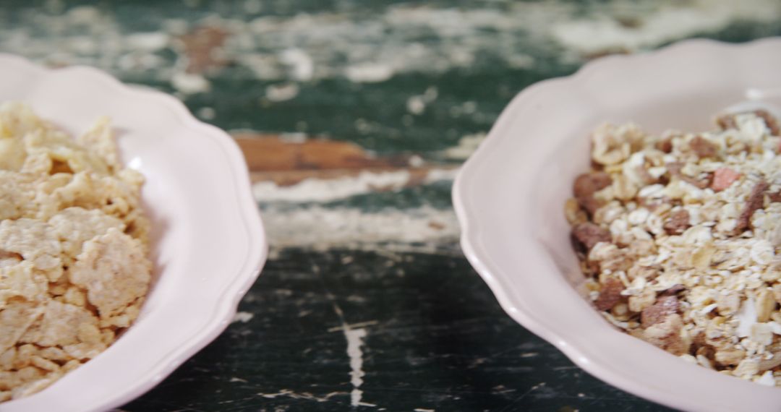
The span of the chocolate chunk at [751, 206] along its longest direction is 0.021 m.
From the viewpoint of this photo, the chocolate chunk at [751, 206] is 0.384 m away.
